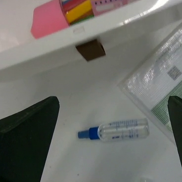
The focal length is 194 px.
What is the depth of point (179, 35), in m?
0.35
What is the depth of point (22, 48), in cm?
15.6
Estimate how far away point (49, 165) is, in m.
0.37
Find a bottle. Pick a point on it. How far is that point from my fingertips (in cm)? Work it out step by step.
Where the fingertips would meet: pixel (112, 100), depth ≈ 14.9 cm
Bottle: pixel (116, 130), depth ≈ 34.8 cm
Ahead = object depth - fingertip depth = 34.8 - 14.9 = 19.9 cm
Right of the fingertips ≈ -0.1 cm
Down from the fingertips ≈ 7.7 cm
Straight-line distance = sqrt(ahead^2 + right^2 + down^2) = sqrt(19.9^2 + (-0.1)^2 + 7.7^2) = 21.3 cm
